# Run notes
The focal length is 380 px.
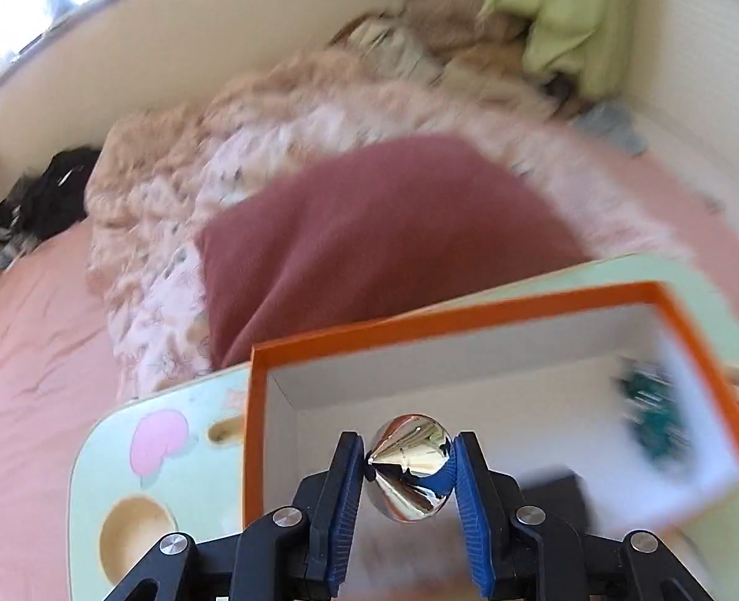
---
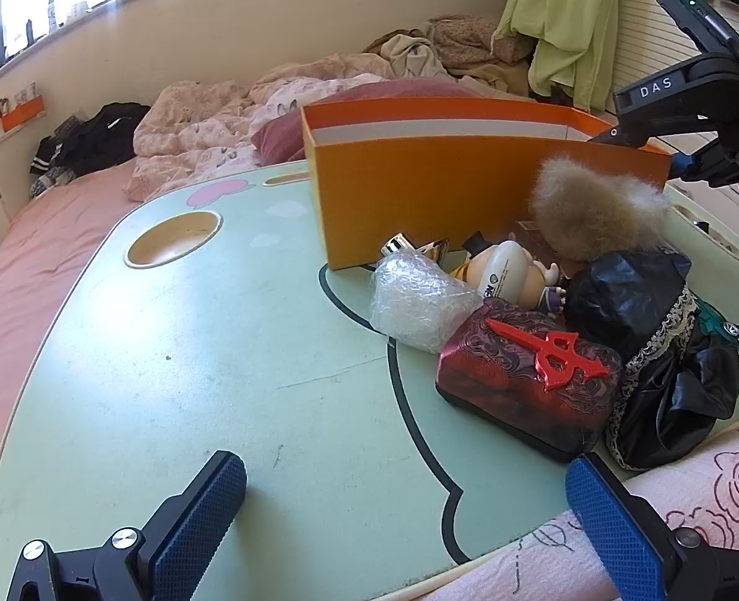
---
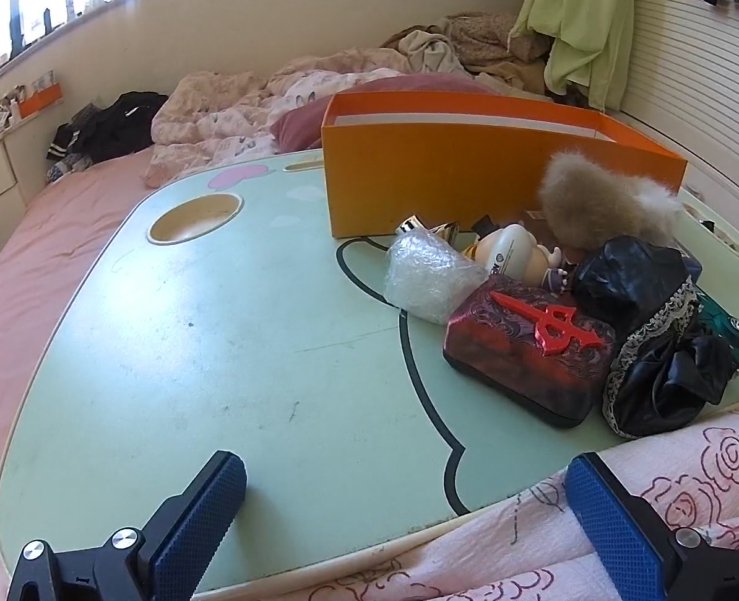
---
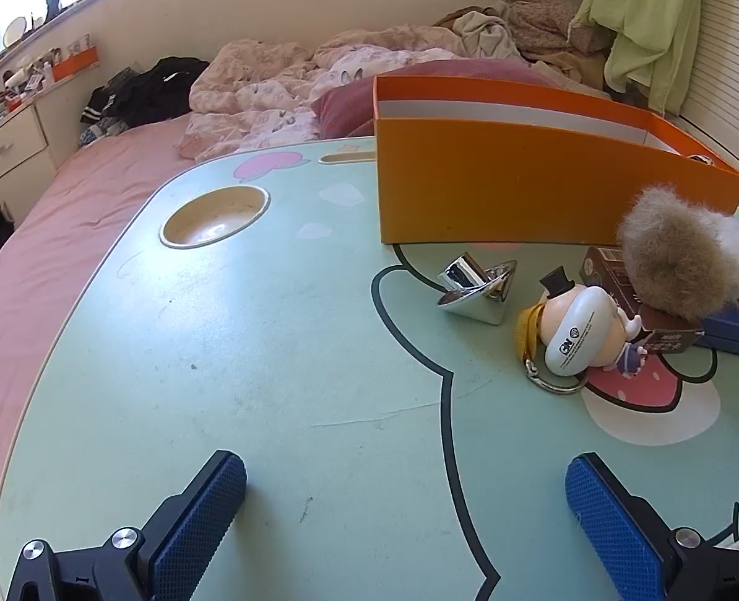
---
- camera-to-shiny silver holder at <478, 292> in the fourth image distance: 6 inches.
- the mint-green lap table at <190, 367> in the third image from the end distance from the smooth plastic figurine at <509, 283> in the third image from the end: 5 inches.
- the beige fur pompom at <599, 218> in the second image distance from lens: 6 inches.
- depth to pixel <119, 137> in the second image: 37 inches.
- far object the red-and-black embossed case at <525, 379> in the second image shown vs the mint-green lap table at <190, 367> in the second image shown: The mint-green lap table.
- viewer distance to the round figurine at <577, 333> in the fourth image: 4 inches.
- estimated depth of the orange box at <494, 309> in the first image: 8 inches.
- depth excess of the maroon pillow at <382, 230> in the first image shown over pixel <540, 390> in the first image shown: 3 inches.
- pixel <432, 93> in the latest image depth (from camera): 10 inches.
